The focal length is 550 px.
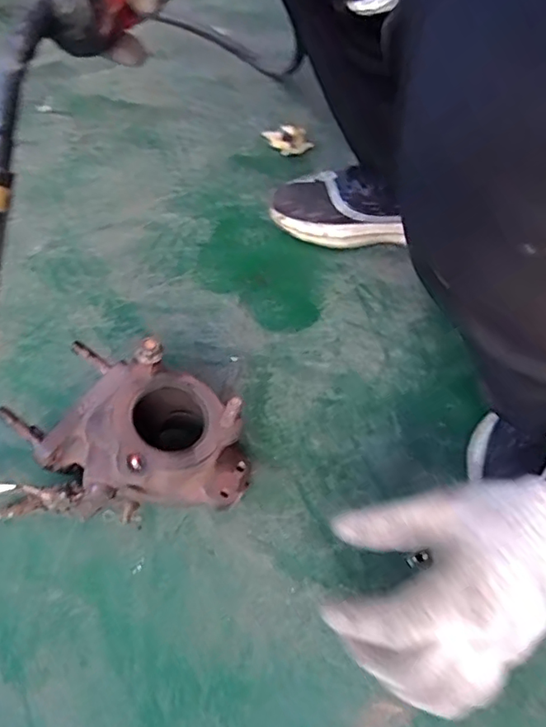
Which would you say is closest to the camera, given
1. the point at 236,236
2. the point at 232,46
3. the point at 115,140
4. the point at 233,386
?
the point at 233,386

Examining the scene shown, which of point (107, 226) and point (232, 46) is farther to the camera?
point (232, 46)

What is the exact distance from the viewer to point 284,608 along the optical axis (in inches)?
15.94

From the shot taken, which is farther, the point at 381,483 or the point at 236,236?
the point at 236,236

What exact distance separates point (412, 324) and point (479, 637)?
14.22 inches

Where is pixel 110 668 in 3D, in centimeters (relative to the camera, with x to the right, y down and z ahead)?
(-11.2, 20.8, 36.7)

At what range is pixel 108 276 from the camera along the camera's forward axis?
2.012ft

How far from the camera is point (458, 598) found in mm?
306

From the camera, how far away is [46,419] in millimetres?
486

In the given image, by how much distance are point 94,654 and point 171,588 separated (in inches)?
2.66

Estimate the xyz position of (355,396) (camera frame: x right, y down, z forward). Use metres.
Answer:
(0.079, 0.032, 0.542)

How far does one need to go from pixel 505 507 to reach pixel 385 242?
42.6cm

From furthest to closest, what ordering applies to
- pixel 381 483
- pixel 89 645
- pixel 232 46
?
pixel 232 46 > pixel 381 483 > pixel 89 645

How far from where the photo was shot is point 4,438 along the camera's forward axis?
46.4 cm

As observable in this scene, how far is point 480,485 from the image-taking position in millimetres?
357

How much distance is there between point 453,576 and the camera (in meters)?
0.315

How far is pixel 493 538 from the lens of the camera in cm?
32.2

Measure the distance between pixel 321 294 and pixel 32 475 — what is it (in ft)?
1.175

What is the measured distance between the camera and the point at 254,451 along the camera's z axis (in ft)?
1.612

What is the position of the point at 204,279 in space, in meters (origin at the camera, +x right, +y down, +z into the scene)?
(-0.081, -0.097, 0.626)

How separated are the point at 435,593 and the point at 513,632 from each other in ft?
0.160

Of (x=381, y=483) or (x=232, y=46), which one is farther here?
(x=232, y=46)

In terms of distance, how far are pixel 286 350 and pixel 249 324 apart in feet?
0.171
